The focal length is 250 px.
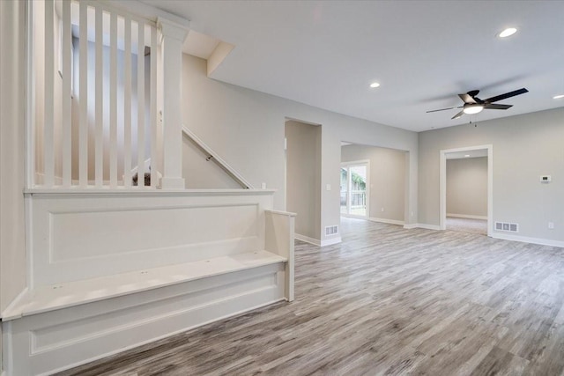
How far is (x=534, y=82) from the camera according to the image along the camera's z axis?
3.78 metres

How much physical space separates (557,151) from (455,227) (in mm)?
2924

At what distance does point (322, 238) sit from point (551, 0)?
418 centimetres

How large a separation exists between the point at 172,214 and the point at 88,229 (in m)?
0.60

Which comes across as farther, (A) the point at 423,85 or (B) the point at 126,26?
(A) the point at 423,85

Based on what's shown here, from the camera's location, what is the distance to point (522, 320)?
87.7 inches

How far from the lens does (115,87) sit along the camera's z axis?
2232 mm

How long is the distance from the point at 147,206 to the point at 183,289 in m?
0.75

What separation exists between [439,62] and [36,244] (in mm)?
4456

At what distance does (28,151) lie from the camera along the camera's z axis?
169 cm

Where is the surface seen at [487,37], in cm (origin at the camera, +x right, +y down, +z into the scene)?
(218, -160, 264)

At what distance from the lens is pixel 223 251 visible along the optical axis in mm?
2504

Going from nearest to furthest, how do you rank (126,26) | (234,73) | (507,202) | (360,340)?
1. (360,340)
2. (126,26)
3. (234,73)
4. (507,202)

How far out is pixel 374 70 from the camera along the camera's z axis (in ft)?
11.2

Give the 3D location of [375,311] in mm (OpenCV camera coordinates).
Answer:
(895, 1176, 2375)

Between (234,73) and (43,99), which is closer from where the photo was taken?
(43,99)

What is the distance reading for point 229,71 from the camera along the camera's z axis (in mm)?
3531

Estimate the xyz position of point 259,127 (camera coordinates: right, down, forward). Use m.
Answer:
(-0.38, -1.03, 4.22)

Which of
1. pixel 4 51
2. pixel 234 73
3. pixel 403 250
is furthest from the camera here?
pixel 403 250

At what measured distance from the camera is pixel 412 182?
724 cm

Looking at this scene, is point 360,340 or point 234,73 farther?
point 234,73

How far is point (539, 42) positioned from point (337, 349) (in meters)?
3.78

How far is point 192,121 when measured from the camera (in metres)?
3.59
